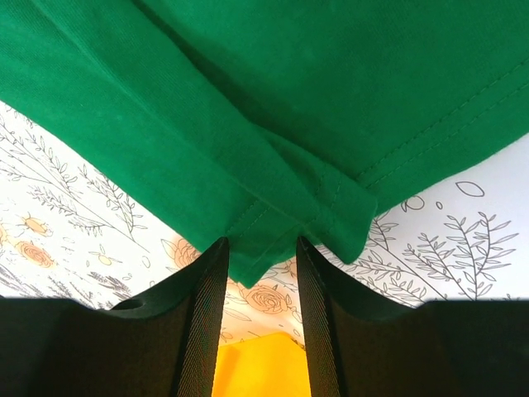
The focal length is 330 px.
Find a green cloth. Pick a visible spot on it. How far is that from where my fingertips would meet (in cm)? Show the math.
Where the fingertips would meet: pixel (261, 244), depth ≈ 14.9 cm
Green cloth: pixel (261, 123), depth ≈ 11.8 cm
Forward = object depth − fingertip depth = 11.8 − 14.9 = -3.1 cm
Right of the fingertips ≈ 0.0 cm
Down from the fingertips ≈ -4.8 cm
Straight-line distance = √(forward² + right² + down²) = √((-3.1)² + 0.0² + (-4.8)²) = 5.7 cm
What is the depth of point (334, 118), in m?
0.11
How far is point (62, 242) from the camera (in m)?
0.21
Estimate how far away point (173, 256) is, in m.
0.19
